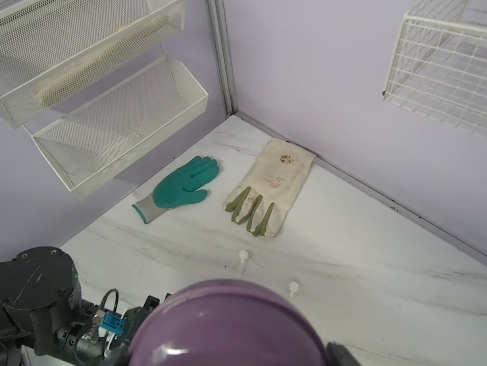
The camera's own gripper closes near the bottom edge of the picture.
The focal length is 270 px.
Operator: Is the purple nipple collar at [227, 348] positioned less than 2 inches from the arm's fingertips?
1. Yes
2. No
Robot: 1.
